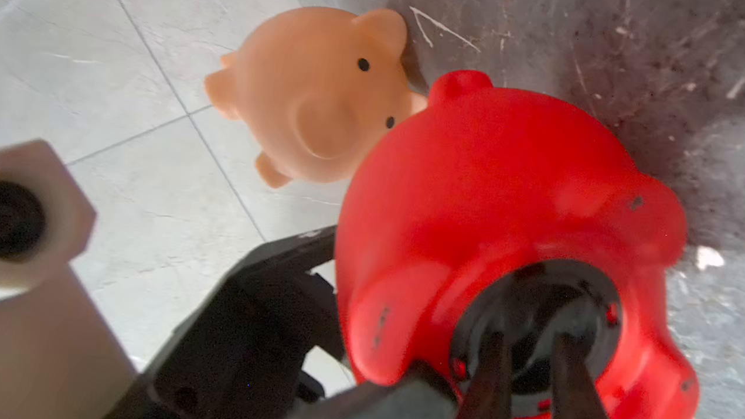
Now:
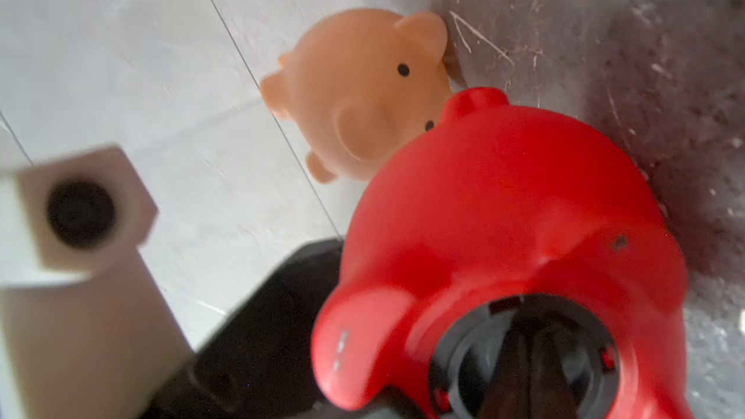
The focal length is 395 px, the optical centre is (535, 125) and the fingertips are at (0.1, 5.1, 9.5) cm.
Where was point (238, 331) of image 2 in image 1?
[201, 341]
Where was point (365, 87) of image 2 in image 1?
[324, 82]
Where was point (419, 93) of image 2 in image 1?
[380, 88]
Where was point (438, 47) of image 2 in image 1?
[397, 43]
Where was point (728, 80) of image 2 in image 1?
[682, 31]
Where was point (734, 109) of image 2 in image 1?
[688, 56]
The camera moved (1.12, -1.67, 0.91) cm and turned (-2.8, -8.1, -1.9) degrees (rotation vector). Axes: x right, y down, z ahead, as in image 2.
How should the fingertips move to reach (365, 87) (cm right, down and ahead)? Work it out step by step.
Match in image 1: (324, 82)
Lens distortion: small
Corrected for the turn = (324, 82) rotated by (2.8, 8.1, 1.9) degrees = (392, 60)
Shift in x = 392 − 365 = 27 px
Pixels from centre = 392 − 535 = -143 px
Depth = (focal length × move right − pixels from centre × move ahead) ÷ shift = (395 × 1.12 − (-143) × 0.91) ÷ 27 = (442.4 − (-130.13)) ÷ 27 = 572.53 ÷ 27 = 21.2 cm
Right of the camera = (x − centre x) × depth ÷ focal length = (365 − 535) × 21.2 ÷ 395 = -9.1 cm
Down from the camera = (y − centre y) × depth ÷ focal length = (87 − 125) × 21.2 ÷ 395 = -2.0 cm
Offset = (right, down, depth) − fingertips = (-9.1, -2.0, 21.2) − (0.1, 5.1, 9.5) = (-9.2, -7.1, 11.7) cm
If I closed now, would that point be between the fingertips? no
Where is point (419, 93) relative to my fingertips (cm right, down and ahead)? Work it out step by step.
Match in image 1: (380, 88)
Lens distortion: small
Corrected for the turn = (380, 88) rotated by (2.8, 8.1, 1.9) degrees = (442, 66)
Shift in y = 66 − 93 = -27 px
Pixels from centre = 66 − 125 = -59 px
Depth = (focal length × move down − pixels from centre × move ahead) ÷ shift = (395 × (-1.67) − (-59) × 0.91) ÷ (-27) = (-659.65 − (-53.69)) ÷ (-27) = -605.96 ÷ (-27) = 22.4 cm
Right of the camera = (x − centre x) × depth ÷ focal length = (419 − 535) × 22.4 ÷ 395 = -6.6 cm
Down from the camera = (y − centre y) × depth ÷ focal length = (93 − 125) × 22.4 ÷ 395 = -1.8 cm
Offset = (right, down, depth) − fingertips = (-6.6, -1.8, 22.4) − (0.1, 5.1, 9.5) = (-6.7, -6.9, 12.9) cm
If I closed now, would that point be between the fingertips? no
